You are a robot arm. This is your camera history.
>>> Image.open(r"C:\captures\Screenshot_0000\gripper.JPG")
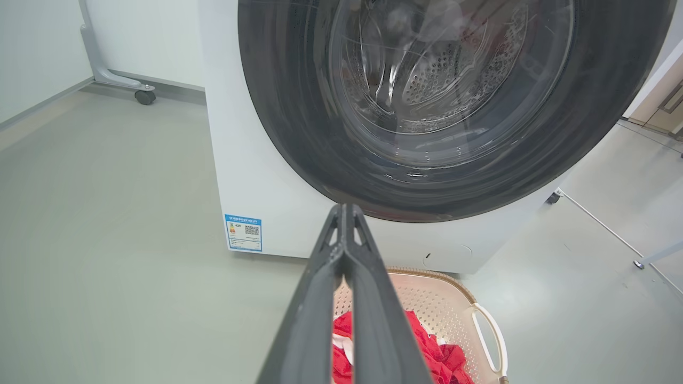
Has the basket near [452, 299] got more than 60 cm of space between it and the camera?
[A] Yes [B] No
[B] No
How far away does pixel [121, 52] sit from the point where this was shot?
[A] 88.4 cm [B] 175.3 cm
[A] 88.4 cm
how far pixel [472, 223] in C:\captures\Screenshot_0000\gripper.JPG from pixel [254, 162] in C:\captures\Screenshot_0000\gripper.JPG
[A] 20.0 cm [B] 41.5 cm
[B] 41.5 cm
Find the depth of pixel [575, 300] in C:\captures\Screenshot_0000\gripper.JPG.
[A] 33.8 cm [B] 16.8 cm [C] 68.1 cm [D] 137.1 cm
[C] 68.1 cm
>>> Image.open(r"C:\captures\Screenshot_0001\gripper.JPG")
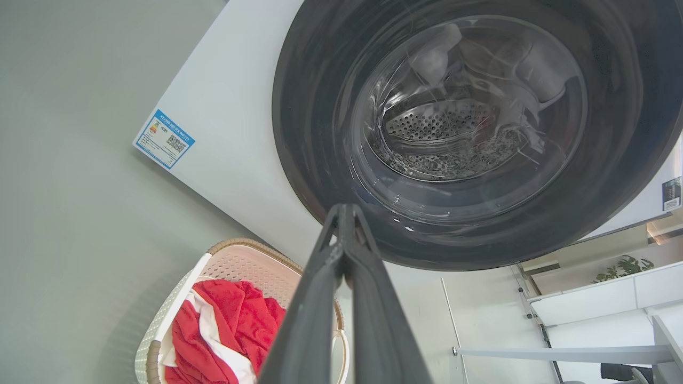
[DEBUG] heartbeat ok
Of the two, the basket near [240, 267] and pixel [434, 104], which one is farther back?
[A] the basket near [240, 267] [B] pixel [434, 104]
[A] the basket near [240, 267]
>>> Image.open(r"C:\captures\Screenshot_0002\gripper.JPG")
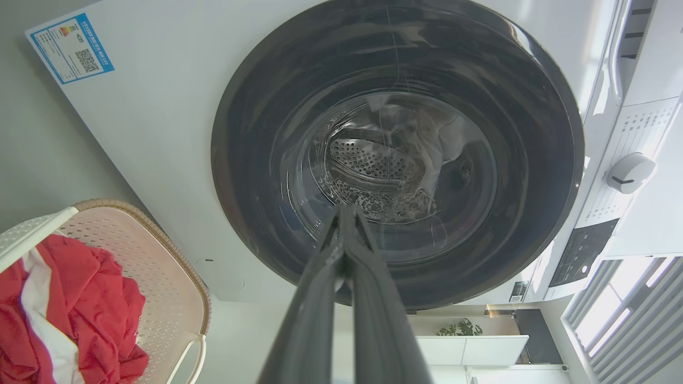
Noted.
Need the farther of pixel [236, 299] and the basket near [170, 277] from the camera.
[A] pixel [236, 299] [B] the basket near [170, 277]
[A] pixel [236, 299]
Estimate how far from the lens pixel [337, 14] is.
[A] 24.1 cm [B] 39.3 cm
[A] 24.1 cm
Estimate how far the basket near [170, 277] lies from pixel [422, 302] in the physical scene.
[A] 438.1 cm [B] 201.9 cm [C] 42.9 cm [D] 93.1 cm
[C] 42.9 cm
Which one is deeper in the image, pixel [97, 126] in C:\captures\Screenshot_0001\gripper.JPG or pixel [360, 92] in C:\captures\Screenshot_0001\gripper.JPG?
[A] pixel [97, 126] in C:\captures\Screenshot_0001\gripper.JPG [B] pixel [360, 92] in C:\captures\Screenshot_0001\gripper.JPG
[A] pixel [97, 126] in C:\captures\Screenshot_0001\gripper.JPG
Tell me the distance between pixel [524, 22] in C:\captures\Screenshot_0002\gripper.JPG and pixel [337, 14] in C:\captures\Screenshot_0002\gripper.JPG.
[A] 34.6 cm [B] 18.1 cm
[B] 18.1 cm
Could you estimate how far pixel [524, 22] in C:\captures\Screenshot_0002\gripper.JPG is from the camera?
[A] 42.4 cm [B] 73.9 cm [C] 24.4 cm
[C] 24.4 cm
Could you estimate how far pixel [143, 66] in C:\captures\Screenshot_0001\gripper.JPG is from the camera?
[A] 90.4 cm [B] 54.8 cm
[B] 54.8 cm
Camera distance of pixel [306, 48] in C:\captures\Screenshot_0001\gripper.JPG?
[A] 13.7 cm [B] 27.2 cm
[B] 27.2 cm
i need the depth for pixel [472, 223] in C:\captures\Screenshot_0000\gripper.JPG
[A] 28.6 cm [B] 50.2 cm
[B] 50.2 cm
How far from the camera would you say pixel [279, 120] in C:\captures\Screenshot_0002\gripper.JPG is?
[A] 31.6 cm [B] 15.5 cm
[A] 31.6 cm
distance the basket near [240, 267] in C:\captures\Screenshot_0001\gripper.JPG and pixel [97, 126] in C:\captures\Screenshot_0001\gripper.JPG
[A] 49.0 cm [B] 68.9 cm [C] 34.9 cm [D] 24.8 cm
[C] 34.9 cm
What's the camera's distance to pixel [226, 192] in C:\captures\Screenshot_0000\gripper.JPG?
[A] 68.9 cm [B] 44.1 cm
[B] 44.1 cm
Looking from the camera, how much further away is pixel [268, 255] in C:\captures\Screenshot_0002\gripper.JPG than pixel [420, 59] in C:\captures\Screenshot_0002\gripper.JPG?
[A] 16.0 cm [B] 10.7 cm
[A] 16.0 cm
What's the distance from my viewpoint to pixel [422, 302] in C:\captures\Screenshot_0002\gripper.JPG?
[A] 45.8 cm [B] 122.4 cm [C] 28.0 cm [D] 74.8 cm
[A] 45.8 cm
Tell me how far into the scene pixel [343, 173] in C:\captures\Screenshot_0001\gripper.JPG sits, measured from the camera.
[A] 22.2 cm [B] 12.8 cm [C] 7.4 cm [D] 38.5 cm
[D] 38.5 cm
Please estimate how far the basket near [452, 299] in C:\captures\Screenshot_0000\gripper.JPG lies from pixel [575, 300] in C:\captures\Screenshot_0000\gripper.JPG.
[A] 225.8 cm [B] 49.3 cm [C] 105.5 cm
[B] 49.3 cm
